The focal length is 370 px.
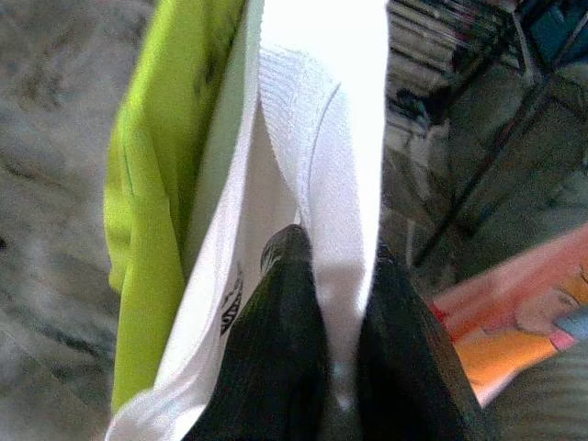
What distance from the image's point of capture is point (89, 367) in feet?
2.21

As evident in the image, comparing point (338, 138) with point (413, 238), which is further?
point (413, 238)

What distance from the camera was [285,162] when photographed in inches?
3.22

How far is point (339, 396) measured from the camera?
0.06 m

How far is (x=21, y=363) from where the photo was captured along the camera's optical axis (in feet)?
2.12

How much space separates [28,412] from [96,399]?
0.10m

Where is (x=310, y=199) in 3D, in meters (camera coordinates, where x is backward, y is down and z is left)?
(-0.070, -0.003, -0.003)

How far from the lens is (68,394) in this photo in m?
0.64

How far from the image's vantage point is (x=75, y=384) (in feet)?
2.14

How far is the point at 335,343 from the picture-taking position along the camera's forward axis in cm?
6.3

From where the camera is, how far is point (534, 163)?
852 millimetres

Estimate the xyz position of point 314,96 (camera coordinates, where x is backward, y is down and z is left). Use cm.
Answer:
(-7.3, -2.3, -0.4)

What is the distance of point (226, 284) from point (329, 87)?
0.07m

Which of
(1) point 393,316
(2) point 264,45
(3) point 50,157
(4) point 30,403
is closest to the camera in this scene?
(1) point 393,316

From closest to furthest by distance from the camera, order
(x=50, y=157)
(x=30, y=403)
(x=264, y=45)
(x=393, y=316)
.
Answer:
(x=393, y=316) < (x=264, y=45) < (x=30, y=403) < (x=50, y=157)

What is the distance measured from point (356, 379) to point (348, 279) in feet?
0.06

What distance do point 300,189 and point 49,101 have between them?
3.902 feet

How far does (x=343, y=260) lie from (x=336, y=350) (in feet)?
0.05

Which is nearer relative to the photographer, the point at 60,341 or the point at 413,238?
the point at 60,341

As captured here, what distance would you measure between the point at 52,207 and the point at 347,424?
966 mm

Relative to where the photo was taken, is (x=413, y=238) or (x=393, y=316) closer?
(x=393, y=316)

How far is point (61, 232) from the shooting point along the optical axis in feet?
2.69

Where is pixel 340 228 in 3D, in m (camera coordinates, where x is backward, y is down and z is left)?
(-0.065, 0.002, -0.008)
